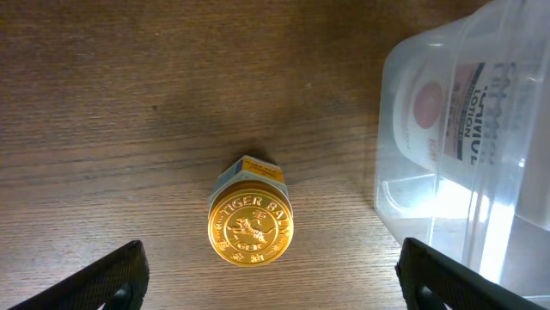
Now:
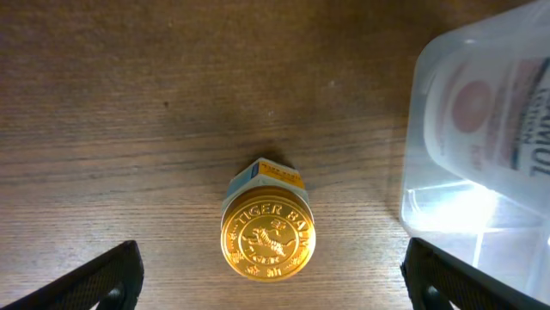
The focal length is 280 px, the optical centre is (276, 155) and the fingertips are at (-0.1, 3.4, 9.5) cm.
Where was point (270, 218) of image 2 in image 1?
[251, 209]
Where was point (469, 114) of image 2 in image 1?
[426, 111]
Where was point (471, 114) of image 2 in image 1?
[427, 112]
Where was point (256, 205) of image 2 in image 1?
[239, 197]
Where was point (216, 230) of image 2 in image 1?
[205, 224]
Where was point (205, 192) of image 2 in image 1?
[194, 189]
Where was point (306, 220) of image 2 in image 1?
[284, 209]
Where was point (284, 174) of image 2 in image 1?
[266, 169]
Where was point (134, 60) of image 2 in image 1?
[124, 67]
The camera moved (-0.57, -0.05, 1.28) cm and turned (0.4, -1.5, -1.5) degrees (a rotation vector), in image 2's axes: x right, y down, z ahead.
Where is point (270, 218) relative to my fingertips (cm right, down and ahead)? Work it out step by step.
Same point in image 1: (251, 209)
Lens distortion: small
Without the rotation = (251, 209) rotated by (-0.4, 1.5, 1.5) degrees = (257, 210)
Shift in x = 257 - 270 = -13 px
Pixels from centre = 257 - 276 = -19 px
Depth = (focal length · move right - pixels from centre · move ahead) / shift = (280 · (-0.57) - (-19) · 1.28) / (-13) = (-159.6 - (-24.32)) / (-13) = -135.28 / (-13) = 10.4 cm
Right of the camera = (x - centre x) · depth / focal length = (270 - 276) · 10.4 / 280 = -0.2 cm
Down from the camera = (y - centre y) · depth / focal length = (218 - 155) · 10.4 / 280 = 2.3 cm
From the fingertips = (right, down, depth) - fingertips = (-0.2, 2.3, 10.4) - (-0.1, 3.4, 9.5) = (-0.1, -1.1, 0.9) cm
Would closing now pinch that exact spot? maybe
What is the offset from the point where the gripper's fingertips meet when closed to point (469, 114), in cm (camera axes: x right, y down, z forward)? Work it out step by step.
Same point in image 1: (426, 111)
Lens distortion: small
Without the rotation = (426, 111) rotated by (-0.4, 1.5, 1.5) degrees = (437, 116)
Shift in x = 437 - 469 = -32 px
Pixels from centre = 437 - 276 = 161 px
Depth = (focal length · move right - pixels from centre · move ahead) / shift = (280 · (-0.57) - 161 · 1.28) / (-32) = (-159.6 - 206.08) / (-32) = -365.68 / (-32) = 11.4 cm
Right of the camera = (x - centre x) · depth / focal length = (469 - 276) · 11.4 / 280 = 7.9 cm
Down from the camera = (y - centre y) · depth / focal length = (114 - 155) · 11.4 / 280 = -1.7 cm
From the fingertips = (right, down, depth) - fingertips = (7.9, -1.7, 11.4) - (-0.1, 3.4, 9.5) = (8.0, -5.1, 1.9) cm
Would closing now pinch that exact spot? no
